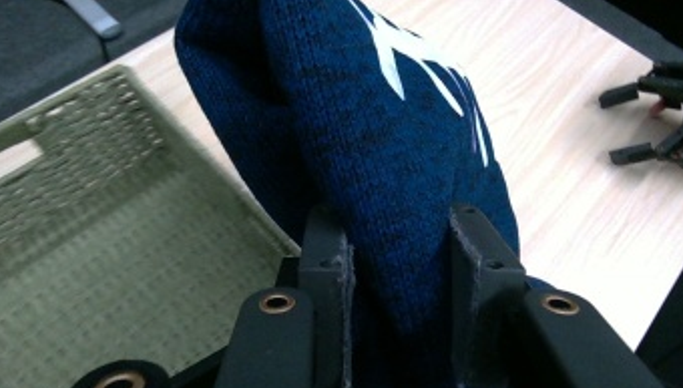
Has the basket @ x=49, y=228 got more than 10 inches of space between it and the camera? (yes/no) Answer: yes
Does the spot at x=398, y=382 or the spot at x=97, y=47 sit farther from the camera? Answer: the spot at x=97, y=47
The blue knit @ x=380, y=147: less than 2 inches from camera? (yes/no) Answer: no
